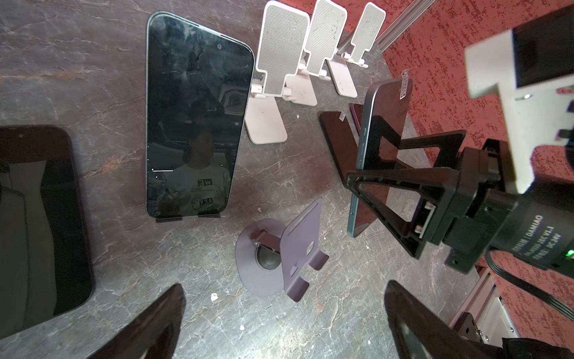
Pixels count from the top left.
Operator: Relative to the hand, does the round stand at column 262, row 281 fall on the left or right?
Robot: Should be left.
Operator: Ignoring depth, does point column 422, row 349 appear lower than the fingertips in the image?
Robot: Yes.
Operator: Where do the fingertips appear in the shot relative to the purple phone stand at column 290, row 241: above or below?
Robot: The fingertips appear below the purple phone stand at column 290, row 241 in the shot.
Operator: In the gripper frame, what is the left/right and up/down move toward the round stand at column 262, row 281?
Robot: The in-plane displacement from the gripper axis to the round stand at column 262, row 281 amounts to 1.0 inches to the left and 4.8 inches down.
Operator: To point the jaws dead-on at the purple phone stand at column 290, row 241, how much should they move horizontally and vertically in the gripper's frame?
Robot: It's 0.2 inches to the right and 1.1 inches down.
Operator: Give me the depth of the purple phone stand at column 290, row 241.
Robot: It's 6.5 inches away.
